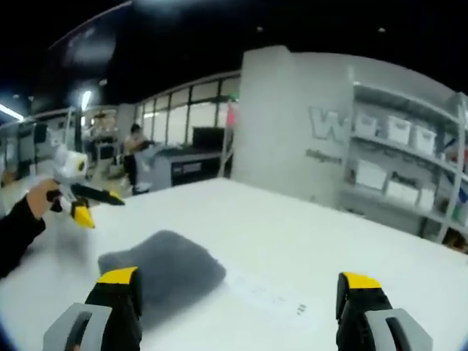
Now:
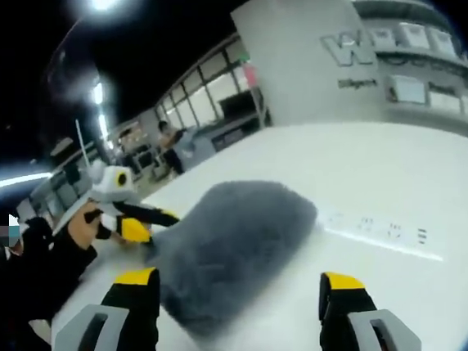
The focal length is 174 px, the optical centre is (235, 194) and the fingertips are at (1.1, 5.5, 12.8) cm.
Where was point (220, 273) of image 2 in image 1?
[152, 297]
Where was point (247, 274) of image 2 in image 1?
[164, 303]
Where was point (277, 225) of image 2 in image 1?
[194, 277]
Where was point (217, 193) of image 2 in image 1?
[161, 239]
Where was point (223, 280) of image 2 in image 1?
[150, 302]
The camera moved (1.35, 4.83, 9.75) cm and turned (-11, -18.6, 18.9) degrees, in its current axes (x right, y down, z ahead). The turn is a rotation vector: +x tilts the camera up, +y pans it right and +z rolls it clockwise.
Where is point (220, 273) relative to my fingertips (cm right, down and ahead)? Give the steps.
Same point in image 1: (152, 297)
Lens distortion: too large to triangulate
Estimated depth ≈ 13.8 cm
Right of the camera ≈ -1.3 cm
Down from the camera ≈ 6.8 cm
From the fingertips = (right, down, depth) - fingertips = (-1.3, 6.8, 13.8) - (1.1, 5.5, 12.8) = (-2.4, 1.3, 1.0) cm
If I closed now, would that point be between the fingertips? maybe
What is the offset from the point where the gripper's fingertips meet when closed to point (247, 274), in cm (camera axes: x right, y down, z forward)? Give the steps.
Same point in image 1: (164, 303)
Lens distortion: too large to triangulate
Estimated depth ≈ 13.9 cm
Right of the camera ≈ 1.1 cm
Down from the camera ≈ 6.9 cm
From the fingertips = (right, down, depth) - fingertips = (1.1, 6.9, 13.9) - (1.1, 5.5, 12.8) = (0.0, 1.4, 1.1) cm
If I closed now, would that point be between the fingertips? maybe
